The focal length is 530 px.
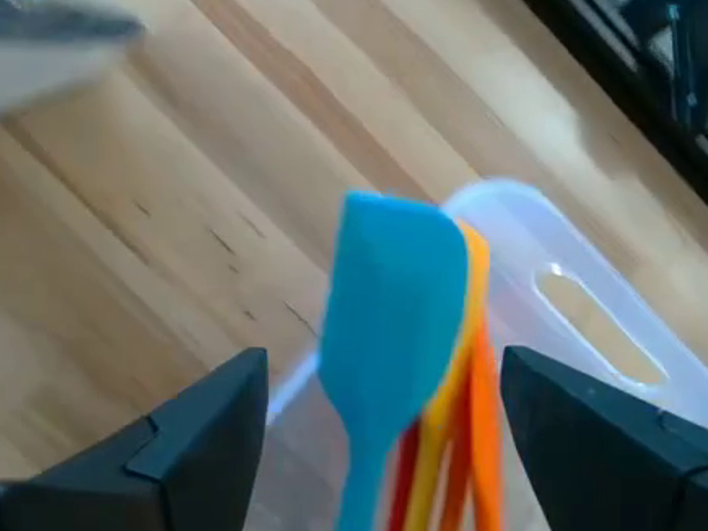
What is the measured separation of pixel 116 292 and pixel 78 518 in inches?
6.21

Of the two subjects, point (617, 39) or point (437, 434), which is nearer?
point (437, 434)

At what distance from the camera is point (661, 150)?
0.29 m

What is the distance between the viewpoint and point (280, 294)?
206 mm

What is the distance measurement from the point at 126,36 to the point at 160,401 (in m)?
0.14

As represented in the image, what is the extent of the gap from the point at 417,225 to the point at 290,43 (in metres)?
0.13

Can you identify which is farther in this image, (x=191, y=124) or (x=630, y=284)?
(x=630, y=284)

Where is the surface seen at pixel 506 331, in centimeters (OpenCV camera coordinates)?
(6.8, 2.9, 23.5)

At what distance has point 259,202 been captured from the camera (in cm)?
21.0

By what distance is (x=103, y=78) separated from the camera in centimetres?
19.9

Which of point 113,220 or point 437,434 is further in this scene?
point 113,220

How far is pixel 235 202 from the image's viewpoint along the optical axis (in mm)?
207

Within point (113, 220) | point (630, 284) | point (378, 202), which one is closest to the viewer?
point (378, 202)

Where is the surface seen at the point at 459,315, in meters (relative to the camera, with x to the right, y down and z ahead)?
(0.028, 0.013, 0.141)

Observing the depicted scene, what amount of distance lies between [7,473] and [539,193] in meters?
0.24

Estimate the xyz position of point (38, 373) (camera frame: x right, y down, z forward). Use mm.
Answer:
(-105, 36, 172)

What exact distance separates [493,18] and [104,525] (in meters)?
0.29

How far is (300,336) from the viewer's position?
0.20m

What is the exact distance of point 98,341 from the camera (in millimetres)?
180

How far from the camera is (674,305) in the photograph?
27.4 cm

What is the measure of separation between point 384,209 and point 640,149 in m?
0.21

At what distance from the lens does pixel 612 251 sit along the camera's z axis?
26.6 centimetres

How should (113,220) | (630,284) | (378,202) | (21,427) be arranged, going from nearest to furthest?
(378,202) → (21,427) → (113,220) → (630,284)
